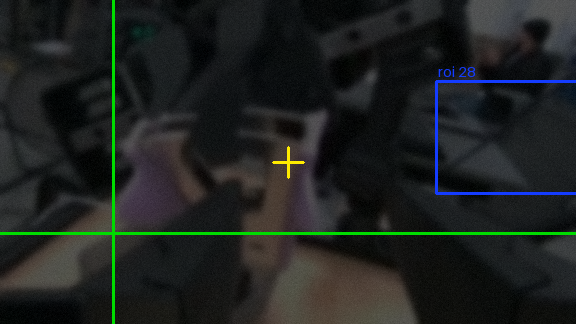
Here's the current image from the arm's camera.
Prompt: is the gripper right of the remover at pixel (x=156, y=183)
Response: Yes

